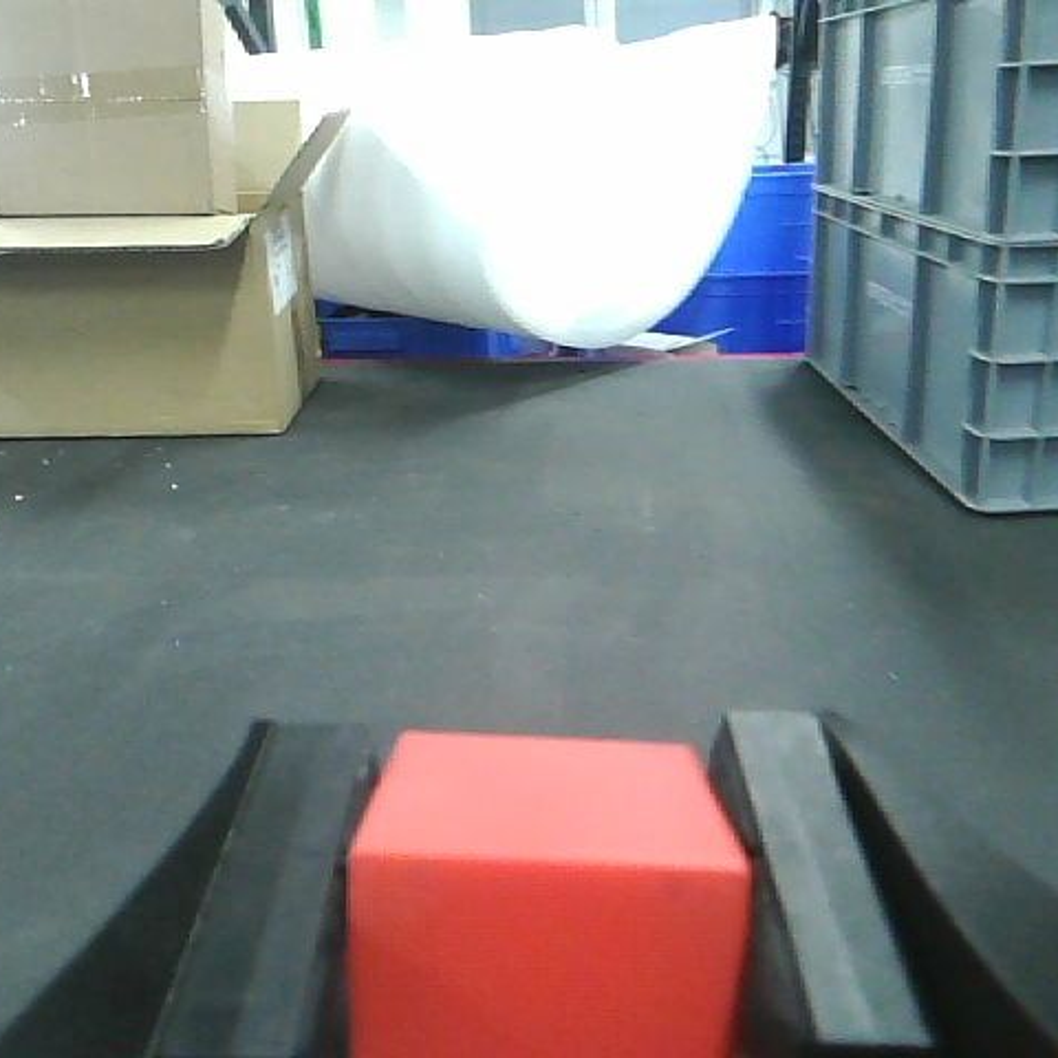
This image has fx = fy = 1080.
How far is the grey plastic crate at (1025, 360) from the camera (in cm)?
85.4
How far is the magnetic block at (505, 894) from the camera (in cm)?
8.7
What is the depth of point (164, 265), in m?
1.15
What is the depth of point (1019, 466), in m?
0.89
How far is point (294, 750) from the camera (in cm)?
10.0
